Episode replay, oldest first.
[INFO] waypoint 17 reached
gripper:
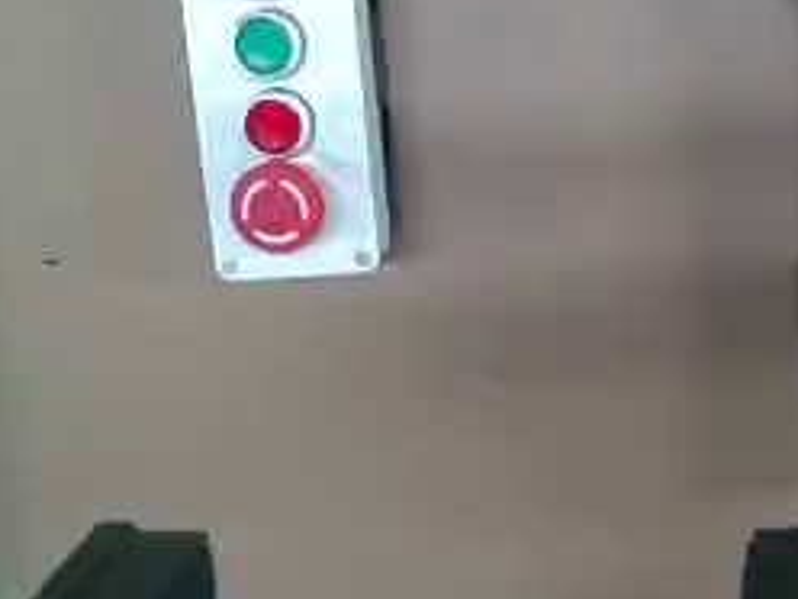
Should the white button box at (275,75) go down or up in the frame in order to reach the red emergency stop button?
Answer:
down
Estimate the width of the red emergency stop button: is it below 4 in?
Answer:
Yes.
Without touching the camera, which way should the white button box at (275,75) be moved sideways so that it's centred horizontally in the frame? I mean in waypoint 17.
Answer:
right
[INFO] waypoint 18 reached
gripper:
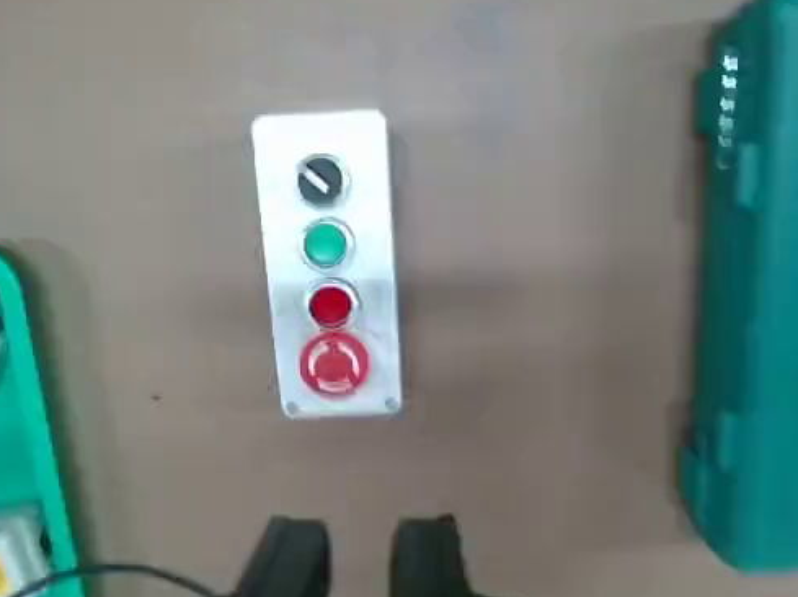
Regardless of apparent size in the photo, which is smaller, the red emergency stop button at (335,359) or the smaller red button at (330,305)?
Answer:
smaller red button
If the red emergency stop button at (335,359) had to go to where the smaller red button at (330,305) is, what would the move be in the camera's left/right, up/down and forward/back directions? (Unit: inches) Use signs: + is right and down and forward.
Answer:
(-0.1, -1.2, 0.0)
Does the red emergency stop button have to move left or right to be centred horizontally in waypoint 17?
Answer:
right
